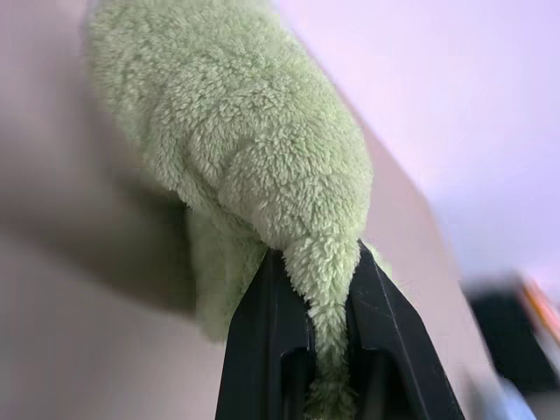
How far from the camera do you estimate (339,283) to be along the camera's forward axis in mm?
66

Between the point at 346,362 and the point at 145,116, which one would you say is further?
the point at 145,116

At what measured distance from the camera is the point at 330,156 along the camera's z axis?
0.073 metres

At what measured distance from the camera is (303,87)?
8.3cm

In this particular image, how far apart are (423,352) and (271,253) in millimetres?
34

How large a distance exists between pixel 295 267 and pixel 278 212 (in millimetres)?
12

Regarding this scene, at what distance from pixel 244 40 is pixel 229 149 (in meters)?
0.031

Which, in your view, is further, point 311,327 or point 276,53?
point 276,53

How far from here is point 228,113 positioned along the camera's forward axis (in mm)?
78

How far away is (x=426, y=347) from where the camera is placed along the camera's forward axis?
0.062m

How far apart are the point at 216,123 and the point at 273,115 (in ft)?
0.043

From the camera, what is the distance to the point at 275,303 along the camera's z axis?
2.55 inches

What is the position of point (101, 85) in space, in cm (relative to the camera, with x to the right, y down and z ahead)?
(-4.7, -3.4, 9.1)

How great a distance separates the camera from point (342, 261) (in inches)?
2.63

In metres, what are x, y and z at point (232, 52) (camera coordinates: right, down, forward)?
(-0.012, -0.039, 0.085)

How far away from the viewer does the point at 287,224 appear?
0.070 m

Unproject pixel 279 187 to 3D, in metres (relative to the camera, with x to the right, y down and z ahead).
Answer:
(0.000, -0.005, 0.071)

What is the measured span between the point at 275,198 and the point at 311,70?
0.135ft

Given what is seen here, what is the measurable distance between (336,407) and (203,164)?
0.190ft

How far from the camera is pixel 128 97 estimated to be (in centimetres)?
8.8

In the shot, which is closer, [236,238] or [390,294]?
[390,294]
